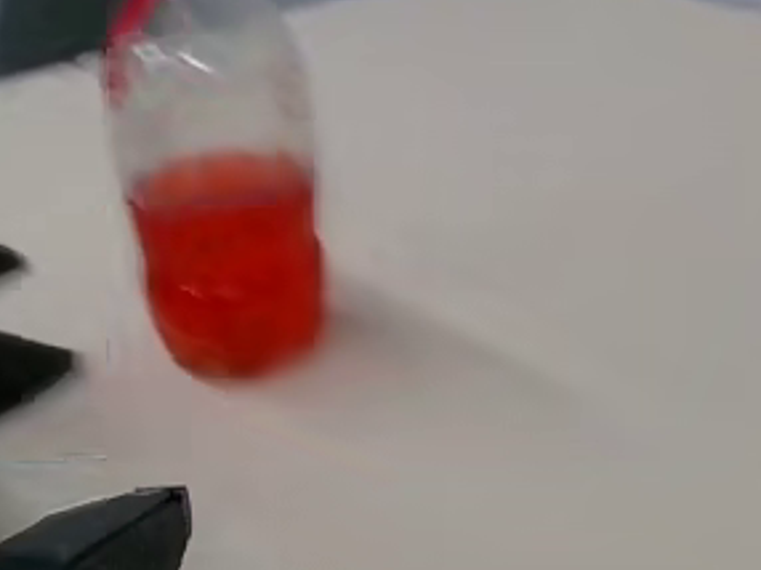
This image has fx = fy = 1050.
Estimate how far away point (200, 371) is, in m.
0.366
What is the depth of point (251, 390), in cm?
36.7
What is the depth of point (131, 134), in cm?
31.3
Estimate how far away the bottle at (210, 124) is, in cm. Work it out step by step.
Actual size: about 6.4 cm
Endpoints: (114, 138), (309, 111)
Size in pixels = sqrt((309 - 114)^2 + (138 - 111)^2) = 197 px
Depth = focal length * actual size / size in pixels = 1050 * 6.4 / 197 = 34.1 cm
